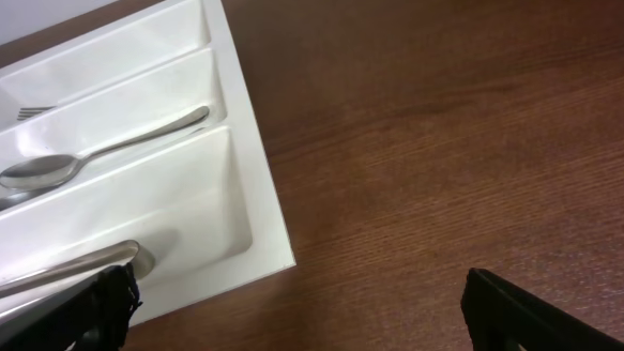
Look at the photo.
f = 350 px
- Report fingertip-to-spoon near (44, 172) range. (in centimetres) A rough figure will do.
- 31 cm.
